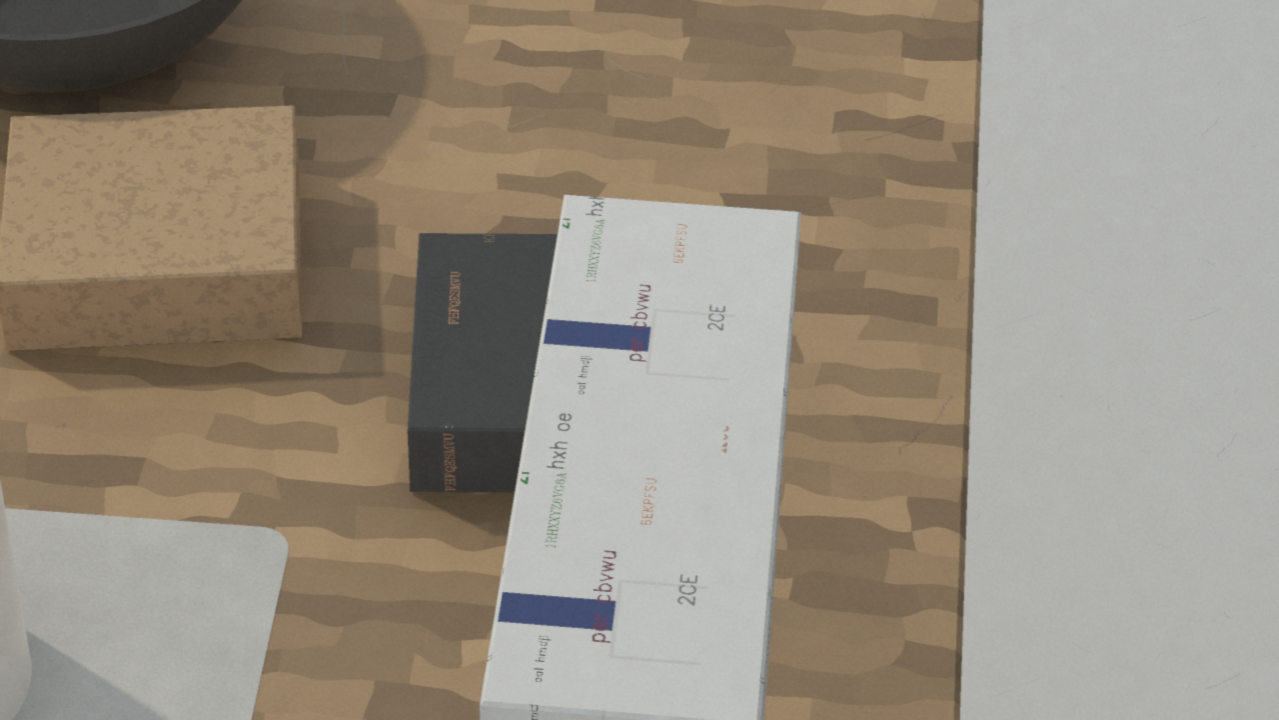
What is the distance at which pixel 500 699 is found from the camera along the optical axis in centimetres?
63.8

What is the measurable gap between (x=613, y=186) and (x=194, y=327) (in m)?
0.154

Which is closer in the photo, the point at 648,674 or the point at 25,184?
the point at 648,674

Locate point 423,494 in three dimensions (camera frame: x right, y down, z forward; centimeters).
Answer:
(-6.5, 4.1, 94.9)

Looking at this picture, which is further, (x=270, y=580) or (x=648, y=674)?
(x=270, y=580)

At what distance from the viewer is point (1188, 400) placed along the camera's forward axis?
215.3 cm

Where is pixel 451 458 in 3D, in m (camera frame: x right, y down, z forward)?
(-0.056, 0.029, 0.939)

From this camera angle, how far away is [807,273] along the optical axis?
102.6 centimetres

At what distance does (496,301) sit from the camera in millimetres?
972

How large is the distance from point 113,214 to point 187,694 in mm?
181

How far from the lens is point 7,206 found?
0.997 metres

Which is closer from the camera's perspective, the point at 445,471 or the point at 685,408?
the point at 685,408

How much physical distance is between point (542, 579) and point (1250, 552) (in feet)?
4.764

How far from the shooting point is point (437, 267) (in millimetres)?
983

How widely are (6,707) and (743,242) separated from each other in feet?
0.890

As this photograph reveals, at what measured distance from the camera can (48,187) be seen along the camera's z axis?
100.5 centimetres

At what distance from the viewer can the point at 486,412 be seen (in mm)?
936

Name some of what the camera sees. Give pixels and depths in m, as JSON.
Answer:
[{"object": "box", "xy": [151, 228], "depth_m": 0.991}]
